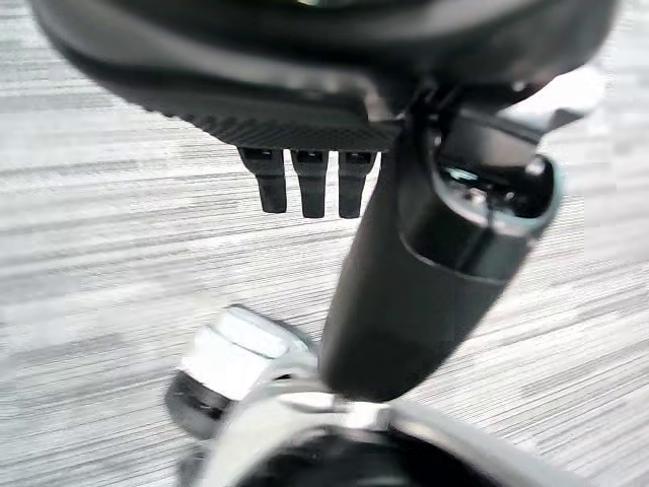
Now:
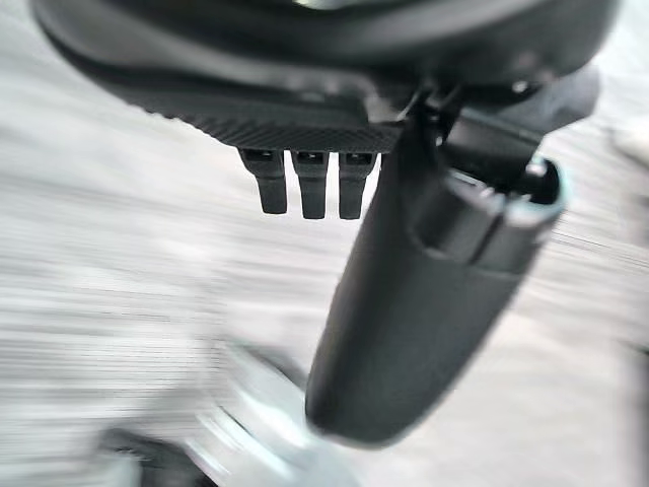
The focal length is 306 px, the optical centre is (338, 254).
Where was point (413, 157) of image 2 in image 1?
on the gripper
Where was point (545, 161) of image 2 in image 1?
on the gripper
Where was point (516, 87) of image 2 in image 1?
on the gripper
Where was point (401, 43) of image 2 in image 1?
on the gripper
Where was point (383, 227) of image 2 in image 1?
on the gripper
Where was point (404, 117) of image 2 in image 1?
on the gripper
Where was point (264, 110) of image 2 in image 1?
on the gripper
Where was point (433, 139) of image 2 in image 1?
on the gripper
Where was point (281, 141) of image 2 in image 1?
on the gripper
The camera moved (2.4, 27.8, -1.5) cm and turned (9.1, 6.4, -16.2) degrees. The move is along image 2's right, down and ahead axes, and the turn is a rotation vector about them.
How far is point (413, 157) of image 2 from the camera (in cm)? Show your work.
In image 1: it moves with the camera, so can't triangulate
Depth ≈ 5.8 cm
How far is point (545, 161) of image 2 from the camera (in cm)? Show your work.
In image 1: it moves with the camera, so can't triangulate
Depth ≈ 6.0 cm
